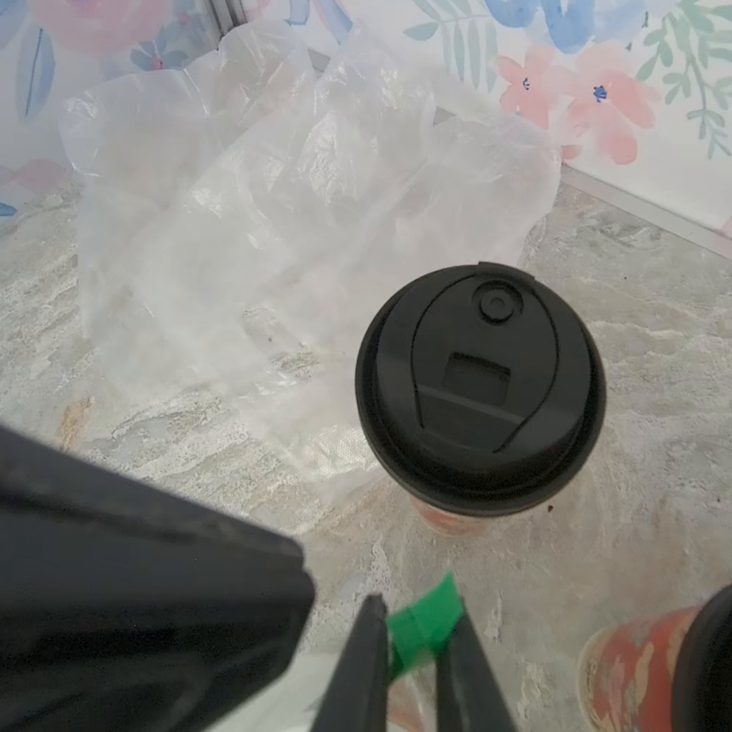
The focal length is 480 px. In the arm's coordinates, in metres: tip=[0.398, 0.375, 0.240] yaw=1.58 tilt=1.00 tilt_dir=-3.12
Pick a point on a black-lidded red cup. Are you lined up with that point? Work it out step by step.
Black-lidded red cup: pixel (478, 362)
Where the gripper would land if lowered vertically: (424, 622)
Error right in the picture ≈ 0.018 m
Error up in the picture ≈ 0.078 m
Picture right, in the arm's axes = (cos(yaw), sin(yaw)) = (cos(1.58), sin(1.58)) = (-0.009, 1.000)
Picture up, in the arm's axes = (-sin(yaw), cos(yaw)) = (-1.000, -0.009)
Move = error right × picture right + error up × picture up = 0.018 × (-0.009, 1.000) + 0.078 × (-1.000, -0.009) = (-0.078, 0.017) m
Target = tip + move = (0.398, 0.375) + (-0.078, 0.017) = (0.320, 0.392) m
Length of the move = √((-0.078)² + 0.017²) = 0.080 m
Lined up (within 0.02 m)? 0.080 ≥ 0.02, so no
